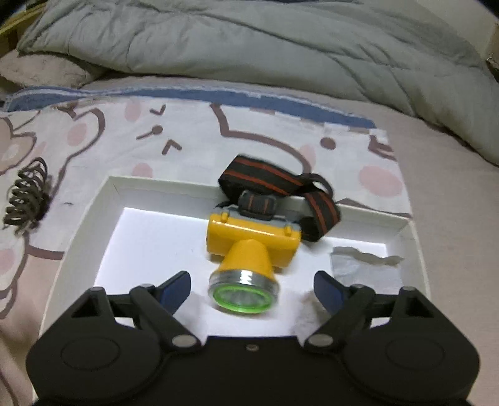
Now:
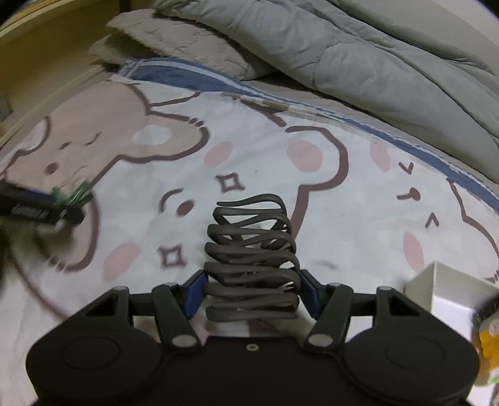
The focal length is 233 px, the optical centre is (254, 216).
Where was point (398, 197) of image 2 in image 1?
[137, 138]
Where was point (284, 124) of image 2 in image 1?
[75, 115]
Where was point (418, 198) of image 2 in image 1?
[159, 132]
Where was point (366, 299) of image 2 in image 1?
on the gripper
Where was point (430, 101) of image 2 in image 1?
[234, 43]
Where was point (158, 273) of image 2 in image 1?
[0, 232]
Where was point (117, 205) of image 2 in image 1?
out of view
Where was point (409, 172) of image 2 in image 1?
[160, 114]
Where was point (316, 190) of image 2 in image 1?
[75, 156]
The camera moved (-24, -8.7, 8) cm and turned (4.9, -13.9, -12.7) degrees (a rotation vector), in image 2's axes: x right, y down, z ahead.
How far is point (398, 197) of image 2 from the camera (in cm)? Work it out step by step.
Same point in image 1: (137, 138)
Lens distortion: too large to triangulate
Depth by eye ≈ 24.4 cm
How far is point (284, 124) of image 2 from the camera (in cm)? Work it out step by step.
Same point in image 1: (75, 115)
Lens distortion: too large to triangulate
Depth by eye ≈ 30.2 cm
